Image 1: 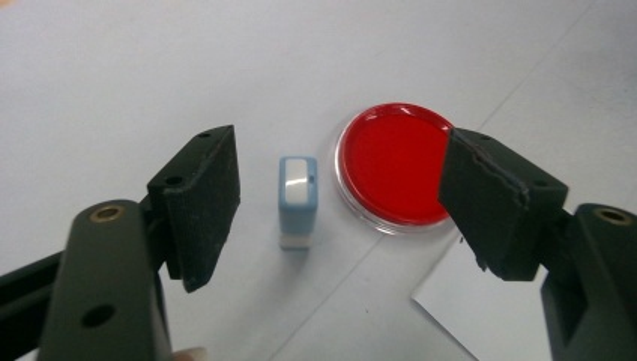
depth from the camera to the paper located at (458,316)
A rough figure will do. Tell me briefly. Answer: It's roughly 16 cm from the lens.
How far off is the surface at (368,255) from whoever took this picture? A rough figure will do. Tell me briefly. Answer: 17 cm or so.
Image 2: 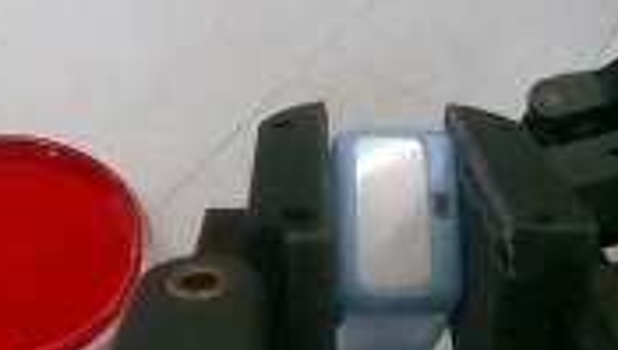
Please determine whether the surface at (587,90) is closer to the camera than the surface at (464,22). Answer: Yes
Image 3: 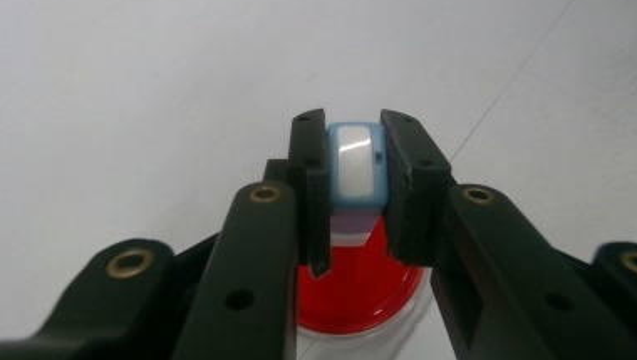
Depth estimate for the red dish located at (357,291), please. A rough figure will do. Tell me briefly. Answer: Its depth is about 15 cm.
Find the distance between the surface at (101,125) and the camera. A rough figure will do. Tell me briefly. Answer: The camera is 19 cm from the surface at (101,125).
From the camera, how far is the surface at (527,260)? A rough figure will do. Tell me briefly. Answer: Approximately 6 cm.
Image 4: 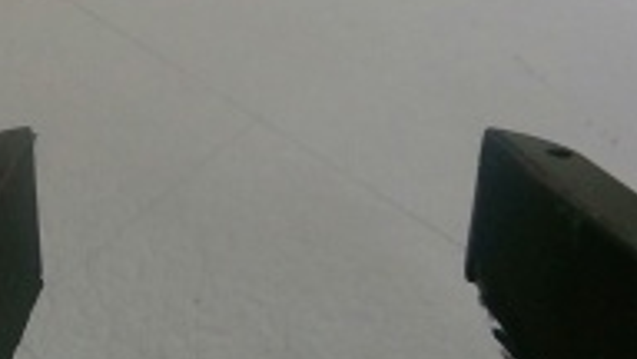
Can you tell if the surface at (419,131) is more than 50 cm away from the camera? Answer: No
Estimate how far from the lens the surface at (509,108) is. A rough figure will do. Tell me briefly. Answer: The camera is 23 cm from the surface at (509,108).
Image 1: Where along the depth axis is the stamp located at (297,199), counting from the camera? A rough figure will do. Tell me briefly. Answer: Approximately 12 cm.
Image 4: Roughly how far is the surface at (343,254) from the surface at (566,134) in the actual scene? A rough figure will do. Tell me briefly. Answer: The distance is about 9 cm.
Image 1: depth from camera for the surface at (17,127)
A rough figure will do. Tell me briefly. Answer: Around 19 cm.
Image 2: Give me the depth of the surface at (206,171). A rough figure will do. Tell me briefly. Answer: Around 25 cm.
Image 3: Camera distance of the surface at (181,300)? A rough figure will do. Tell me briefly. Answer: 7 cm, roughly.
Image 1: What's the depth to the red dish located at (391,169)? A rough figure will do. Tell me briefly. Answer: The depth is 18 cm.
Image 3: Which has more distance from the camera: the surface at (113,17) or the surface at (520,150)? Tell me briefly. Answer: The surface at (113,17) is further.
